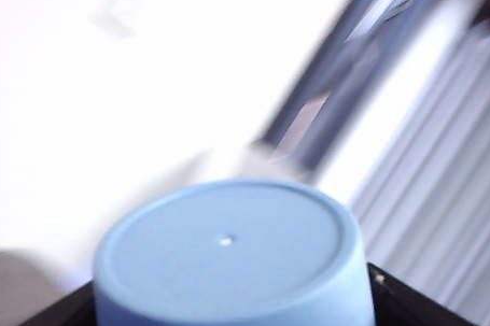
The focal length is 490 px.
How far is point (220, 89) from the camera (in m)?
1.065
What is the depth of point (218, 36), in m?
0.968
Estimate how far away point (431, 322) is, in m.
0.098
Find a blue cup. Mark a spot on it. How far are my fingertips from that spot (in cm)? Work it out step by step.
Where the fingertips would meet: at (241, 281), depth ≈ 13.3 cm
Blue cup: at (228, 299), depth ≈ 8.6 cm
Forward = object depth − fingertip depth = 8.6 − 13.3 = -4.7 cm
Right of the fingertips ≈ -0.2 cm
Down from the fingertips ≈ -0.6 cm
Distance = √(forward² + right² + down²) = √((-4.7)² + (-0.2)² + (-0.6)²) = 4.7 cm
